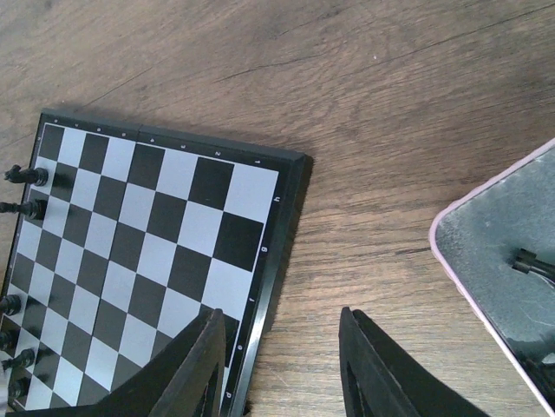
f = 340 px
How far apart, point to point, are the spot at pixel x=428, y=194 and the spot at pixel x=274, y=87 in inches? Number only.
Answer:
4.8
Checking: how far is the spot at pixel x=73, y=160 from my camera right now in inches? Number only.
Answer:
11.7
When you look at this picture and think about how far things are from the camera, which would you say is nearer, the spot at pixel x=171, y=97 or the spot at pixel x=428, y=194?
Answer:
spot at pixel x=428, y=194
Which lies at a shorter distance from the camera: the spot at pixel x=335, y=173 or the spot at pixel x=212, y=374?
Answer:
spot at pixel x=212, y=374
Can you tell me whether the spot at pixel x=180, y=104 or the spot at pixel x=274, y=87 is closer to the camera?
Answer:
spot at pixel x=274, y=87
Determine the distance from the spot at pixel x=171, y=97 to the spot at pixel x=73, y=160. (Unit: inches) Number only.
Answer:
4.3
